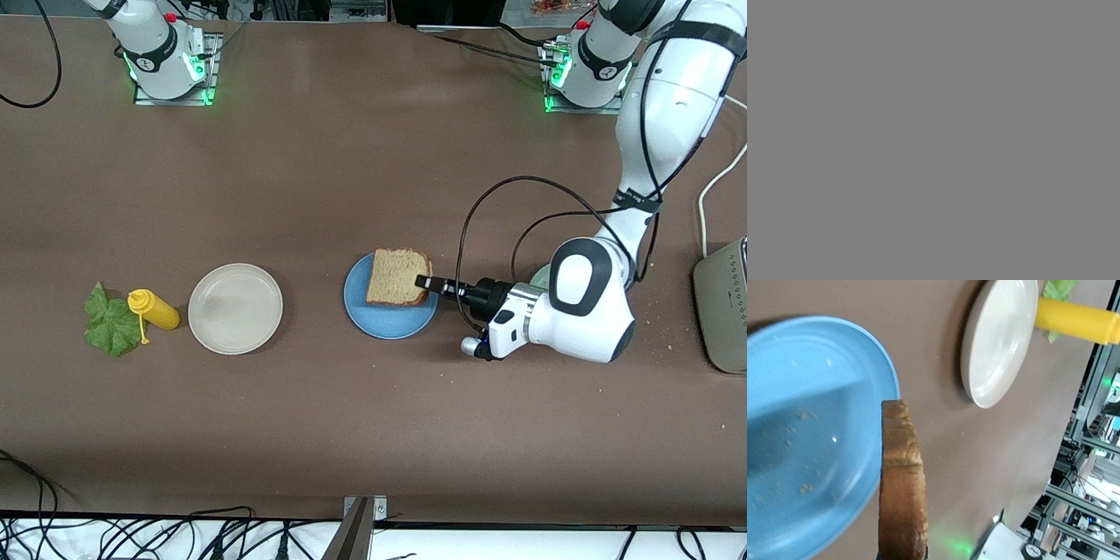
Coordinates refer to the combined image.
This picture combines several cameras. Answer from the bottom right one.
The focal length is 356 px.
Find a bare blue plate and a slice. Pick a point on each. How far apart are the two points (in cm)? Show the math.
Bare blue plate: at (748, 473), depth ≈ 24.9 cm
Slice: at (901, 482), depth ≈ 12.5 cm
Offset across the image ≈ 11.7 cm
Depth offset = 24.9 − 12.5 = 12.4 cm
Straight-line distance = √(offset across the image² + depth offset²) = √(11.7² + 12.4²) = 17.0 cm
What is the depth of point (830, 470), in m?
0.32
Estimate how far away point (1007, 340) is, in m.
0.55
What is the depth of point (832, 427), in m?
0.30
